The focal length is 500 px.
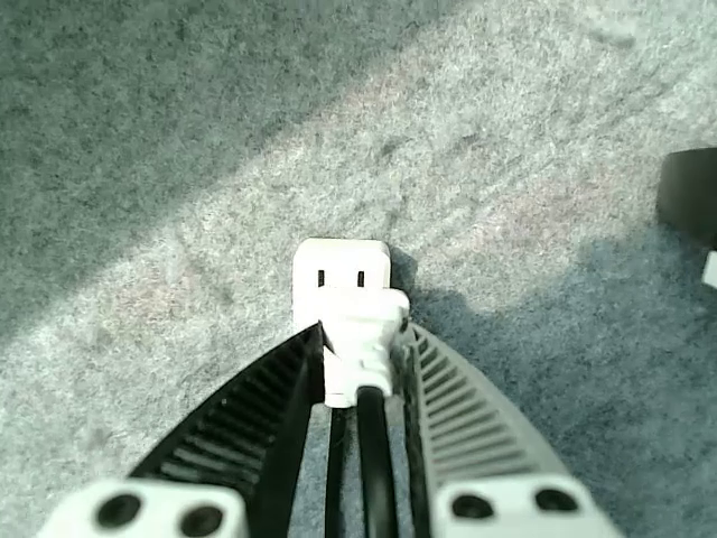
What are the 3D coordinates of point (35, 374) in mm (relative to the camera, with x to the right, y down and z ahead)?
(-116, 38, 182)

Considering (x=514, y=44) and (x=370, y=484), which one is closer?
(x=370, y=484)

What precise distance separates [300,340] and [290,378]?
0.016m

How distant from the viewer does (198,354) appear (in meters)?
0.180

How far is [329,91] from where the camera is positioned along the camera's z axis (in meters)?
0.164

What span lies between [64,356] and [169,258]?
0.053 m

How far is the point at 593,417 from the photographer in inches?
7.21

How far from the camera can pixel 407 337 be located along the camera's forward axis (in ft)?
0.420

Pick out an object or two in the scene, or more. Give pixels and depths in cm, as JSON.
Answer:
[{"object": "sunlit strip", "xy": [482, 169], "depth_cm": 16.7}, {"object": "two-slot outlet socket", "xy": [343, 266], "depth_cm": 15.9}, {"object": "white plug", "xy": [369, 308], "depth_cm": 13.7}]

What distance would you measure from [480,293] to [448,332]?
0.018 m

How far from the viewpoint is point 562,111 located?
0.539 feet

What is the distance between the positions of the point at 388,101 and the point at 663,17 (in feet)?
0.298

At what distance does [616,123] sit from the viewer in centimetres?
16.5

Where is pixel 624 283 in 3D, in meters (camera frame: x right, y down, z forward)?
(0.091, 0.005, 0.174)

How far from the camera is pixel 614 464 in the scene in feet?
0.612

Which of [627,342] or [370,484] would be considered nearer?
[370,484]

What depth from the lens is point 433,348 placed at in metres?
0.120
